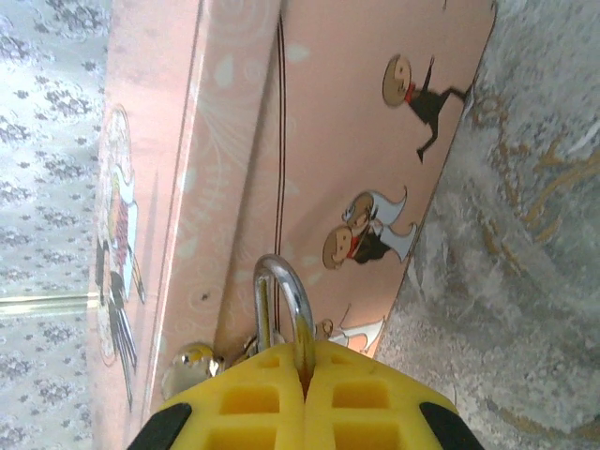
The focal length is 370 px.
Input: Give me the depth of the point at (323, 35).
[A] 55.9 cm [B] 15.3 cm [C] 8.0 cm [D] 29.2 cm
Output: C
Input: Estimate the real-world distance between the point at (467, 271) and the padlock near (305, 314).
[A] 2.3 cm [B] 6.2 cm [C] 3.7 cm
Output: B
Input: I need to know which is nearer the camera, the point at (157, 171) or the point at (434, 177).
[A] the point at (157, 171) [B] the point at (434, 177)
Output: A
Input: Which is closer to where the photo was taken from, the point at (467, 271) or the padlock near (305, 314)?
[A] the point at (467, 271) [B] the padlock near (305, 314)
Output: B
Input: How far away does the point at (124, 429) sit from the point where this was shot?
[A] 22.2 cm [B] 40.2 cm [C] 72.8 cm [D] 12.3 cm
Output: D
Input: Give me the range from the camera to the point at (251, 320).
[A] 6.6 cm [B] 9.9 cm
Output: B
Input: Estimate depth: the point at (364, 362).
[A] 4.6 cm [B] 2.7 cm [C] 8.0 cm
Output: C
